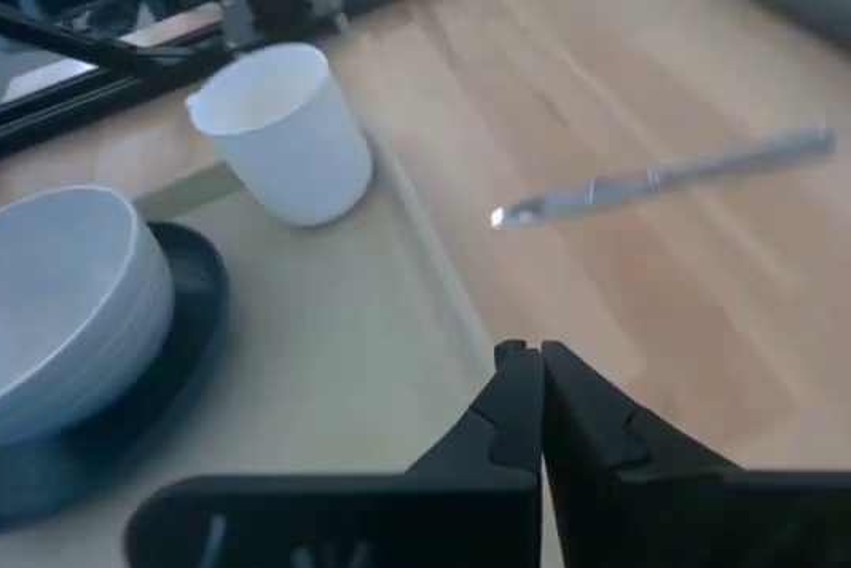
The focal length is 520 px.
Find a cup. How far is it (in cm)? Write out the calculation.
Location: (273, 96)
Opposite edges: (242, 56), (324, 221)
Span in the image = sqrt((324 - 242)^2 + (221 - 56)^2) = 184 px
Physical span: about 11.7 cm
Distance = focal length * physical span / span in the image = 520 * 11.7 / 184 = 33.1 cm
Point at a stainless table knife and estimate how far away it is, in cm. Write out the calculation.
Location: (783, 150)
Opposite edges: (492, 219), (834, 137)
Span in the image = sqrt((834 - 492)^2 + (219 - 137)^2) = 352 px
Physical span: about 21.9 cm
Distance = focal length * physical span / span in the image = 520 * 21.9 / 352 = 32.4 cm
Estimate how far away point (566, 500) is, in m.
0.081
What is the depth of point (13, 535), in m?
0.268
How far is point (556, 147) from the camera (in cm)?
36.3
